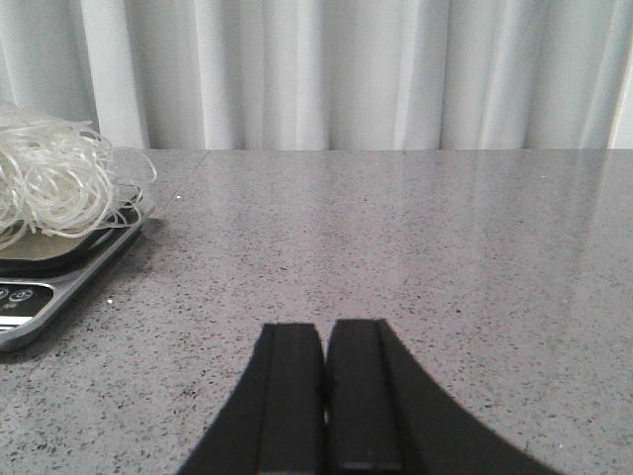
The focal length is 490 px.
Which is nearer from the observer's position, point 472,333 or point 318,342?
point 318,342

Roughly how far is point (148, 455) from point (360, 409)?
0.522 feet

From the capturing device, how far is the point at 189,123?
0.71 metres

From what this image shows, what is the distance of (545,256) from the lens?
0.38 m

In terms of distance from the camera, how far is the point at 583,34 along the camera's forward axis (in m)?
0.65

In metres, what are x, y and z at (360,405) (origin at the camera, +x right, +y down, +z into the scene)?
(0.008, 0.030, 0.081)

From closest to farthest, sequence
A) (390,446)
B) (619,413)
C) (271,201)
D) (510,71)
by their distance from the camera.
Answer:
(390,446), (619,413), (271,201), (510,71)

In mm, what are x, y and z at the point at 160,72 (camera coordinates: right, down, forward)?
(-211, -212, 678)

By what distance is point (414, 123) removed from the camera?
0.68 meters

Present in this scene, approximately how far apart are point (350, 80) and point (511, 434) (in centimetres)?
55.0

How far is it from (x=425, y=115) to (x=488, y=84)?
0.09 metres

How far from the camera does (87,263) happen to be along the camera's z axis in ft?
1.04

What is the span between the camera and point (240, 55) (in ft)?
2.18

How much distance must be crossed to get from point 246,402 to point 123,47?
2.168 feet

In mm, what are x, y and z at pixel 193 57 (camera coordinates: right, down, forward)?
(-163, -228, 663)

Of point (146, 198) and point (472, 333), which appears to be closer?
point (472, 333)

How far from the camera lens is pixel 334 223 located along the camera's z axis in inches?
17.20

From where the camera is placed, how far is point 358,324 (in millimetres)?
108

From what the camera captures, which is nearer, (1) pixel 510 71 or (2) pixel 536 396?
(2) pixel 536 396

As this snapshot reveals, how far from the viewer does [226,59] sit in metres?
0.65

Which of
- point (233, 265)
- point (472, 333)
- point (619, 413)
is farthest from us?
point (233, 265)

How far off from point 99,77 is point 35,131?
381 mm

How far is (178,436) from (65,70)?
62.6cm
